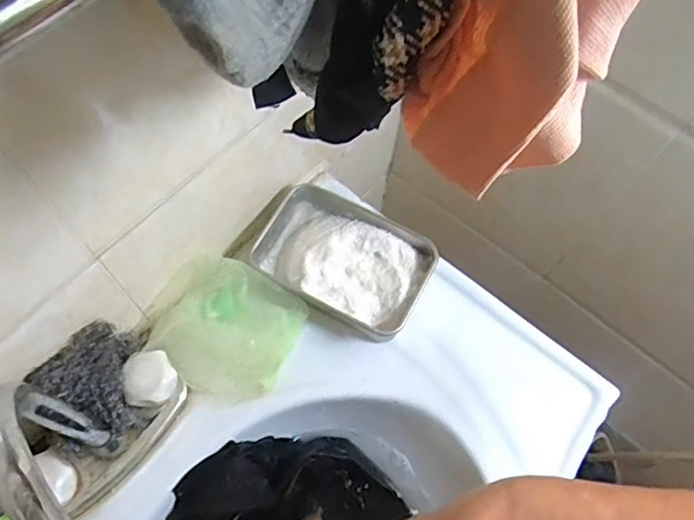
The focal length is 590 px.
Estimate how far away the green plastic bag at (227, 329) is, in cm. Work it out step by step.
Edge pixels: (154, 300), (277, 381)
True size ≈ 12.3 cm
Size in the image = √((277 − 154)² + (381 − 300)²) = 147 px
Depth = focal length × true size ÷ size in the image = 590 × 12.3 ÷ 147 = 49.4 cm
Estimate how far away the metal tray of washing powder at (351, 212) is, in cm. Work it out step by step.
Edge pixels: (269, 217), (417, 298)
True size ≈ 15.1 cm
Size in the image = √((417 − 269)² + (298 − 217)²) = 169 px
Depth = focal length × true size ÷ size in the image = 590 × 15.1 ÷ 169 = 52.7 cm
